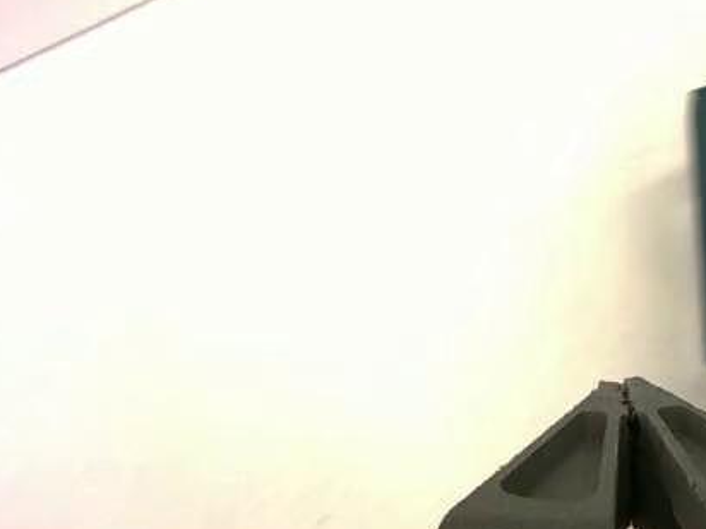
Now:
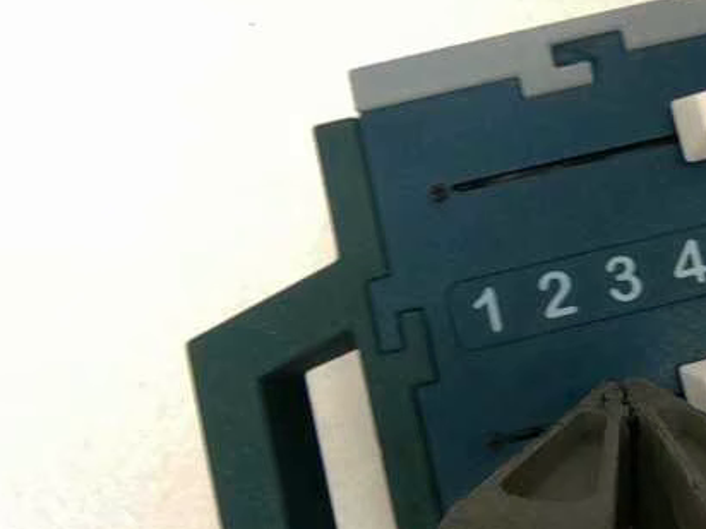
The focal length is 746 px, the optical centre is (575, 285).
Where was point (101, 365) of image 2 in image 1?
[547, 174]
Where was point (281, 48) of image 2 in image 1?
[684, 28]
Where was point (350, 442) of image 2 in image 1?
[691, 242]
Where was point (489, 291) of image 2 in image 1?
out of view
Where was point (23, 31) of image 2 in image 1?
[538, 0]
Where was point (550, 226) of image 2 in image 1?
out of view
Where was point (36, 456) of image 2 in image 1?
[499, 216]
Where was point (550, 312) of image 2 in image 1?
out of view
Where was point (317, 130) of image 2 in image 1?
out of view
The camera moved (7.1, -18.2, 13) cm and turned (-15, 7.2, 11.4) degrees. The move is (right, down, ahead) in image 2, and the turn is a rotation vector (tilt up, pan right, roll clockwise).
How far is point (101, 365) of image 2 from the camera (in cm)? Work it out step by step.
Match in image 1: (547, 174)
Lens distortion: small
Without the rotation = (547, 174) rotated by (15, -7.2, -11.4) degrees = (402, -22)
Disparity in y = -22 - 365 = -387 px
Pixels from centre = -22 - 285 = -307 px
Depth = (focal length * move down - pixels from centre * move ahead) / disparity = (746 * (-18.2) - (-307) * 13) / (-387) = (-13577.2 - (-3991)) / (-387) = -9586.2 / (-387) = 24.8 cm
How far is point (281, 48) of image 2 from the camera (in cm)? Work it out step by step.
Match in image 1: (684, 28)
Lens distortion: small
Without the rotation = (684, 28) rotated by (15, -7.2, -11.4) degrees = (517, -225)
Disparity in y = -225 - 48 = -273 px
Pixels from centre = -225 - 285 = -510 px
Depth = (focal length * move down - pixels from centre * move ahead) / disparity = (746 * (-18.2) - (-510) * 13) / (-273) = (-13577.2 - (-6630)) / (-273) = -6947.2 / (-273) = 25.4 cm
